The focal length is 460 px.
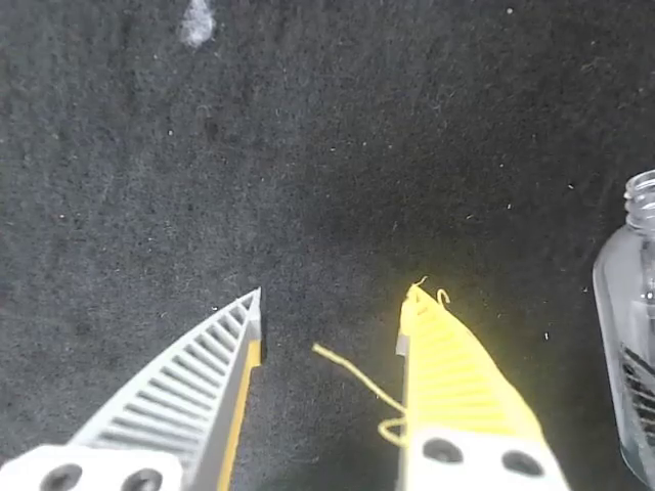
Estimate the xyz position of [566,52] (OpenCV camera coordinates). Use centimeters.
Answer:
(7.3, -5.4, 13.5)

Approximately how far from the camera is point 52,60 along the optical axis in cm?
13.1

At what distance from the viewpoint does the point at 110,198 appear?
14.6cm

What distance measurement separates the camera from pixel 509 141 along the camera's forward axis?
14.3 centimetres

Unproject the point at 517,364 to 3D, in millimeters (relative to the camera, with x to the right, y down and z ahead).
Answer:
(75, 46, 172)

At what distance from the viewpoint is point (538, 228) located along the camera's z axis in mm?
154

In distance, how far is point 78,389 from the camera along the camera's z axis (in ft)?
0.558

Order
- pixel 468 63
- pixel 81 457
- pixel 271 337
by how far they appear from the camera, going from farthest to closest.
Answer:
1. pixel 271 337
2. pixel 468 63
3. pixel 81 457

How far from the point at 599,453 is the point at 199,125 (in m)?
0.199

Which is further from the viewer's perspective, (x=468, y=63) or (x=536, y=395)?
(x=536, y=395)

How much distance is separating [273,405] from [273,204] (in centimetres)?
7.9

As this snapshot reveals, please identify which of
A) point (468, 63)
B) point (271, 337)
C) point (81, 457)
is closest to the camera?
point (81, 457)

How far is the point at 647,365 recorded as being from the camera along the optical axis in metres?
0.129

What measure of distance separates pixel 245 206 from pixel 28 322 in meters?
0.086

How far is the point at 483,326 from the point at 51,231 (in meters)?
0.149

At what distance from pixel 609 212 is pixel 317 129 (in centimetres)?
9.9

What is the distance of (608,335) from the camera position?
140 mm

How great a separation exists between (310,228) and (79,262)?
7.6 cm

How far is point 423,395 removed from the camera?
8.8 cm

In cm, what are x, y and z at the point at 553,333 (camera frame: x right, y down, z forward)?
(8.6, 3.4, 16.8)

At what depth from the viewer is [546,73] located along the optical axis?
0.137 meters

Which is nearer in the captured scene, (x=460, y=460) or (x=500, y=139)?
(x=460, y=460)

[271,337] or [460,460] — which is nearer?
[460,460]
